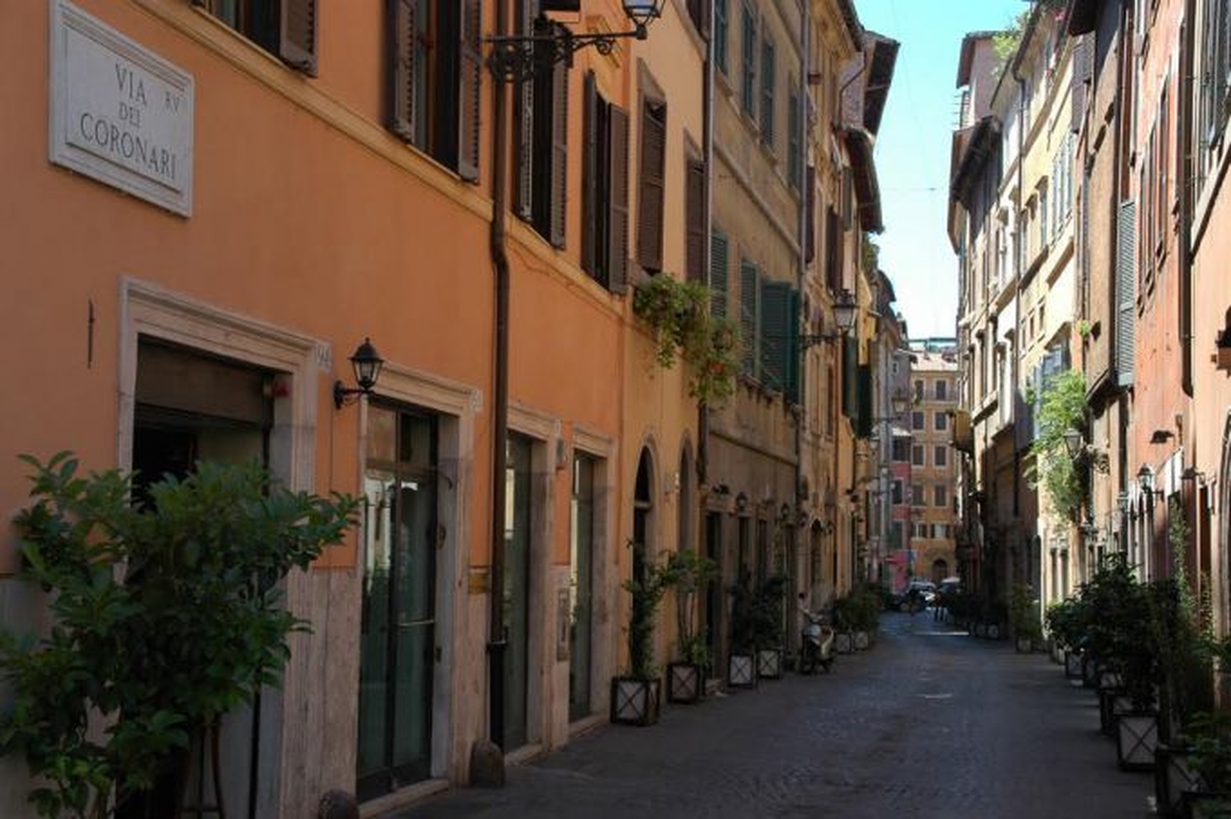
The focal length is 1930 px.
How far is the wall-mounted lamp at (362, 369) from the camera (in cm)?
1059.4
